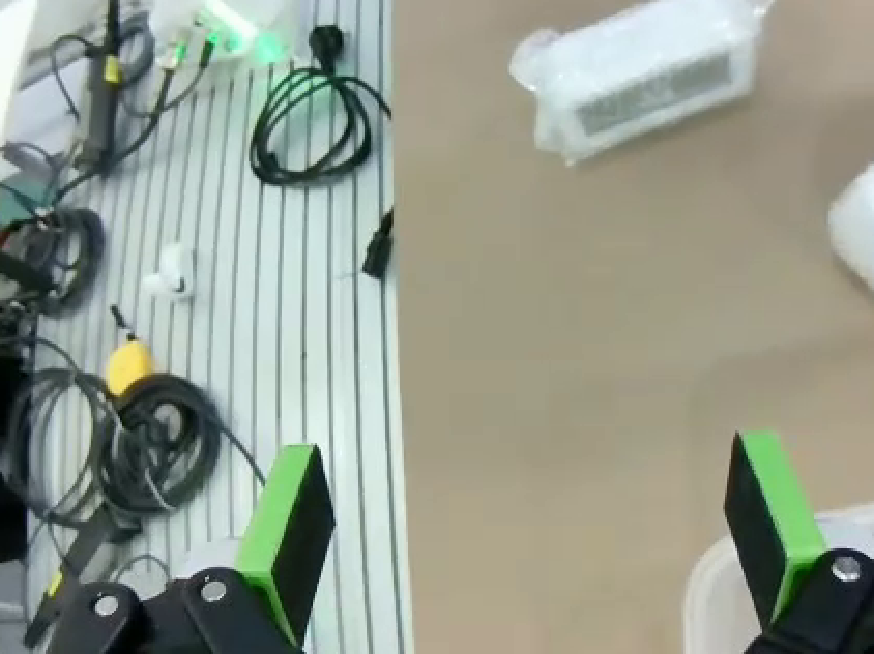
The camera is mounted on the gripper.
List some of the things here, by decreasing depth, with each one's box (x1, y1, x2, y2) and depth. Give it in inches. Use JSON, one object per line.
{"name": "coiled black cable", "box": [0, 207, 106, 317], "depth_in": 34.0}
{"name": "coiled black cable", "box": [2, 366, 110, 528], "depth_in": 32.0}
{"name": "coiled black cable", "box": [249, 66, 391, 186], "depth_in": 30.7}
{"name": "white object", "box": [143, 242, 195, 300], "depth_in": 30.0}
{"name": "coiled black cable", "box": [91, 375, 222, 519], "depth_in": 27.5}

